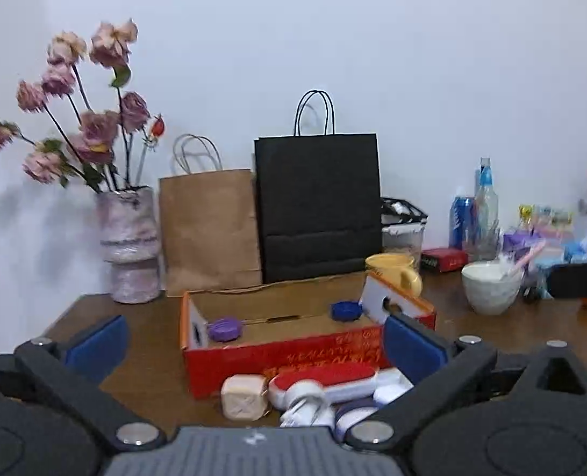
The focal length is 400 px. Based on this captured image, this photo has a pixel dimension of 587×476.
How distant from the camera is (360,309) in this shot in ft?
2.221

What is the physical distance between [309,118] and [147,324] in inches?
22.18

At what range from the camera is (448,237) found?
1.001m

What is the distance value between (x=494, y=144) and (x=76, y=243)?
1.102 m

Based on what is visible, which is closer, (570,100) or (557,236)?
(557,236)

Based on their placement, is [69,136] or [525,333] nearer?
[525,333]

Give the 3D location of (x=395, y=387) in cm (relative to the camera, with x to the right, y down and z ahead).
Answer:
(11.9, 17.0, 42.7)

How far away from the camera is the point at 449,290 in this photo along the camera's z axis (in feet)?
2.562

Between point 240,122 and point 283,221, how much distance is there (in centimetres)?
25.1

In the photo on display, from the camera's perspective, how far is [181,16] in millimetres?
795

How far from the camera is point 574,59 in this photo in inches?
38.55

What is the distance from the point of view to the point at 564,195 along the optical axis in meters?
1.048

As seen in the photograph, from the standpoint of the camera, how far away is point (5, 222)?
31.72 inches

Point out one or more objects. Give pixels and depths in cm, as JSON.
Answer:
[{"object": "beige cube", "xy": [243, 397], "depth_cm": 40.1}, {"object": "blue lid", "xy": [345, 310], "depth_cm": 67.5}, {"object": "black bag", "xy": [319, 206], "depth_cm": 81.3}, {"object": "brown bag", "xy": [210, 230], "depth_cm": 82.7}, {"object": "red cardboard box", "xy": [285, 361], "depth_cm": 46.1}, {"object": "purple lid", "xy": [226, 329], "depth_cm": 60.8}]

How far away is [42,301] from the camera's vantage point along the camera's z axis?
0.857 metres

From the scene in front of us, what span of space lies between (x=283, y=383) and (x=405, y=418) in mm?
392

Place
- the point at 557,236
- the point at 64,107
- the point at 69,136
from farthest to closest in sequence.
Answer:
the point at 557,236, the point at 64,107, the point at 69,136

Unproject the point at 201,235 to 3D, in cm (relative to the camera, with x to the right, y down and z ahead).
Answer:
(-19.3, -0.5, 82.8)
